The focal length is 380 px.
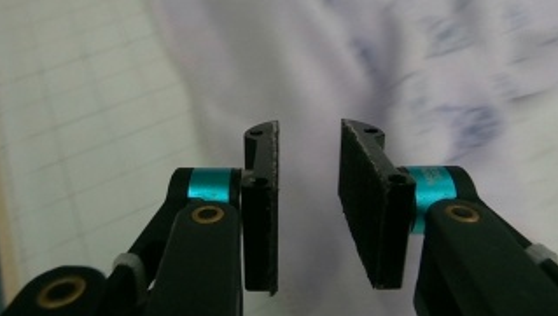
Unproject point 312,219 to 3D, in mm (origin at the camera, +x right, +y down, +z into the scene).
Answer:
(14, 26, 165)

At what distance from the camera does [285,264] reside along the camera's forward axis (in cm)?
15.6

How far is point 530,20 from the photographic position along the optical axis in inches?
8.95

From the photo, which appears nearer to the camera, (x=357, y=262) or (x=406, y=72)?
(x=357, y=262)

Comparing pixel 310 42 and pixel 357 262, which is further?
pixel 310 42

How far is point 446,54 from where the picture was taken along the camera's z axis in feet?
0.686

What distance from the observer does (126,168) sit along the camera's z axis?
17.1cm

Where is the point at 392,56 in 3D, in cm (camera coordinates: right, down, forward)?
(6.2, -5.6, 20.7)

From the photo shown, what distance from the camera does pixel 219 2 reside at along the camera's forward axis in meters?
0.222

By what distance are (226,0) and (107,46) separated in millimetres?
74

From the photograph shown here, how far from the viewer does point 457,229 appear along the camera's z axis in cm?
6.6

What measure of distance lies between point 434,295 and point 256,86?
14.6 cm

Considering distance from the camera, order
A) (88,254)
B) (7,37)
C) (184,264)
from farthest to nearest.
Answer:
(7,37)
(88,254)
(184,264)

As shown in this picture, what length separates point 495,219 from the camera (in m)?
0.069

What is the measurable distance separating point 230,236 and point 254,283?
26 millimetres

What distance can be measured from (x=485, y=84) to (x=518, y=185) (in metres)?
0.057

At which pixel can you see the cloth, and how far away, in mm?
(469,42), 214 mm

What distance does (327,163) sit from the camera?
0.581 feet
